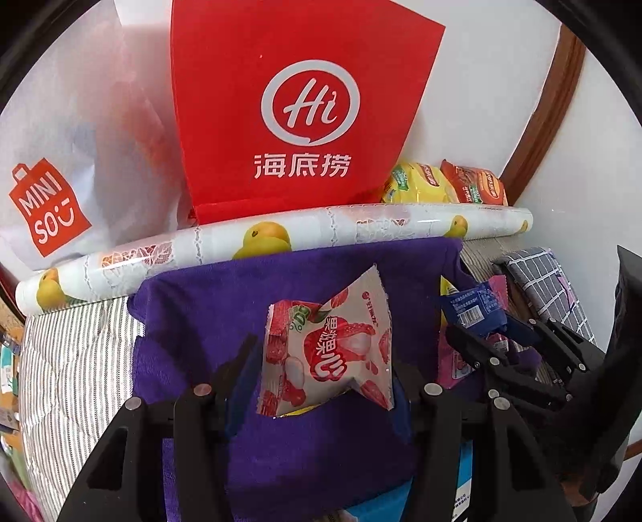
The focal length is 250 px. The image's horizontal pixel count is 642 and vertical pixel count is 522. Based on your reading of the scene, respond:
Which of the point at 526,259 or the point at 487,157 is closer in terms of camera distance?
the point at 526,259

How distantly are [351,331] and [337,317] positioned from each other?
0.034 feet

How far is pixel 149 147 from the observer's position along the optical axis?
6.57 inches

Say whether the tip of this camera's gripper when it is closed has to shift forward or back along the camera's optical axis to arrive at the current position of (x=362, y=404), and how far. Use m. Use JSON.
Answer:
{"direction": "forward", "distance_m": 0.050}

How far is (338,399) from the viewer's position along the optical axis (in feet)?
0.59

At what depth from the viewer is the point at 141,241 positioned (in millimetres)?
179

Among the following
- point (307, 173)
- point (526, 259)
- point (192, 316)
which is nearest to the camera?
point (192, 316)

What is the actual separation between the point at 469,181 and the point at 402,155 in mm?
144

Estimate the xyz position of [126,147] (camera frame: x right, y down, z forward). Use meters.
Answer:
(-0.160, -0.111, 0.139)

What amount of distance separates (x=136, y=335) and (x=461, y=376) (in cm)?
30.5

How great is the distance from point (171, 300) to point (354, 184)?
21.8 cm

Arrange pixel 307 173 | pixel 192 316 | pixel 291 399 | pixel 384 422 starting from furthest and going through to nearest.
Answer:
1. pixel 307 173
2. pixel 192 316
3. pixel 384 422
4. pixel 291 399

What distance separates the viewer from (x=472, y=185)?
0.38 m

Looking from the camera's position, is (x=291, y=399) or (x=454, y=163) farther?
(x=454, y=163)

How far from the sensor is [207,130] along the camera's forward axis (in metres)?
0.16

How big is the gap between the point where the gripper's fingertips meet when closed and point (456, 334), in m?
0.10

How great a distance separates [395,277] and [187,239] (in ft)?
0.69

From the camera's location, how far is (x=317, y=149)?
0.21 meters

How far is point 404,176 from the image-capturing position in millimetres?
318

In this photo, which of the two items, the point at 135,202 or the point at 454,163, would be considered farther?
the point at 454,163

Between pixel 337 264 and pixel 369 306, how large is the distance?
13.6 cm

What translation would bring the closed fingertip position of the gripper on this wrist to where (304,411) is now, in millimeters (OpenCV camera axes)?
(-9, 67, 40)

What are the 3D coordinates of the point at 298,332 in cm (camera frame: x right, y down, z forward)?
(-0.8, 2.5, 11.4)

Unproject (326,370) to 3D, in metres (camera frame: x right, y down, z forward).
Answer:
(0.004, 0.039, 0.099)

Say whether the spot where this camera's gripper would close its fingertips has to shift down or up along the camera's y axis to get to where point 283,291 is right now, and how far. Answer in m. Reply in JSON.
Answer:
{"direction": "up", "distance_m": 0.023}

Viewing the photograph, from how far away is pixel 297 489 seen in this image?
5.20 inches

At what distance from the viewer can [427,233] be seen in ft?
0.88
